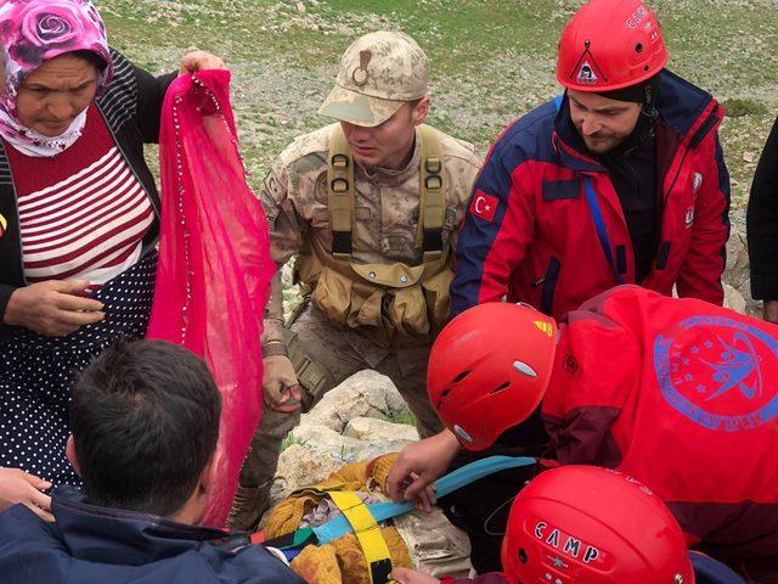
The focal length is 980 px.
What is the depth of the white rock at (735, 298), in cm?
746.9
